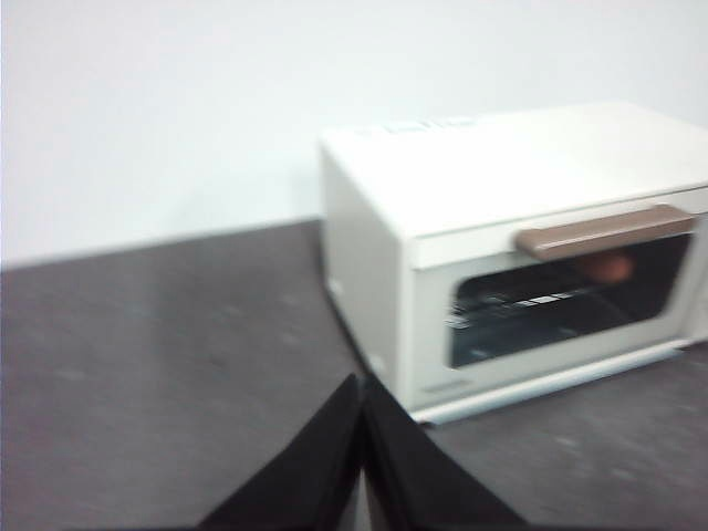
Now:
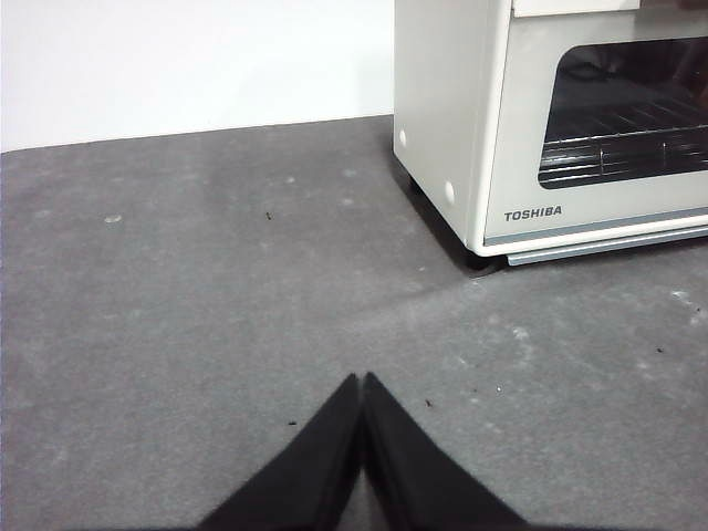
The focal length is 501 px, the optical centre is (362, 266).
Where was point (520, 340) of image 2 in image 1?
hidden
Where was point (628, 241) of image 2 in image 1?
[527, 393]
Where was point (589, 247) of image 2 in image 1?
[494, 402]
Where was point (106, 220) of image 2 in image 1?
[59, 377]
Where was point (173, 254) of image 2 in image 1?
[126, 421]
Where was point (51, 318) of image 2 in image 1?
[18, 510]
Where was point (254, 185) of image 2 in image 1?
[201, 321]
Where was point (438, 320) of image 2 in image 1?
hidden
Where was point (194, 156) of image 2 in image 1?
[140, 283]
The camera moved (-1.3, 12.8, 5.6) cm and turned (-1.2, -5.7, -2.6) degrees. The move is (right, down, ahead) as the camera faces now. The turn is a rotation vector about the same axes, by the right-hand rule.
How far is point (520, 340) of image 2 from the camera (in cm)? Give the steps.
Match in image 1: hidden, so can't triangulate
Estimated depth ≈ 31.4 cm
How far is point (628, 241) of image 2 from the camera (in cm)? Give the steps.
Match in image 1: (527, 393)
Lens distortion: small
Without the rotation = (527, 393) rotated by (1.2, 5.7, 2.6) degrees = (577, 395)
Disparity in y = 395 − 241 = 154 px
Pixels from centre = 395 − 266 = 129 px
Depth = (focal length × move down − pixels from centre × move ahead) ÷ disparity = (501 × 12.8 − 129 × 5.6) ÷ 154 = (6412.8 − 722.4) ÷ 154 = 5690.4 ÷ 154 = 37.0 cm
